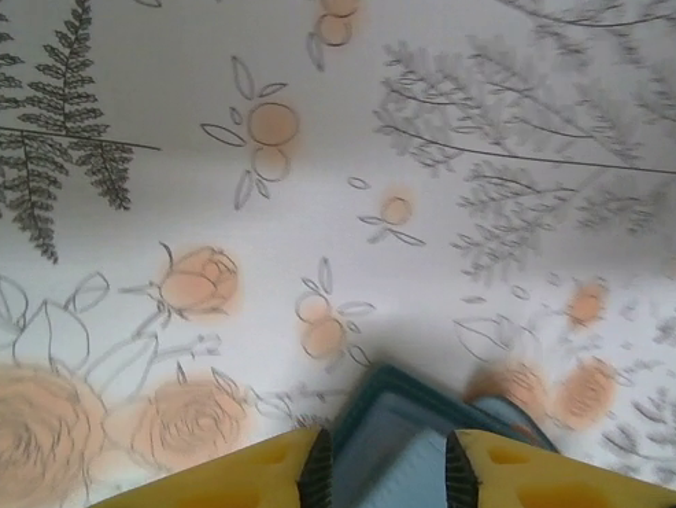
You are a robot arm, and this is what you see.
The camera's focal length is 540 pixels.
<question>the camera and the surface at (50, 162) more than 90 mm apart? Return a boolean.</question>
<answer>true</answer>
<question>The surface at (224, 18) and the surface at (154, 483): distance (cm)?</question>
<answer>10.5 cm</answer>
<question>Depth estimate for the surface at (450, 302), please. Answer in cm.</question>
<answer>17.0 cm</answer>
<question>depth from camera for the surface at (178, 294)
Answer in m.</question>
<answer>0.139 m</answer>
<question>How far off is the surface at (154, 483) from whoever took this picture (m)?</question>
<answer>0.072 m</answer>
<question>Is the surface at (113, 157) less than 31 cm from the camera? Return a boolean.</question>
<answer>true</answer>
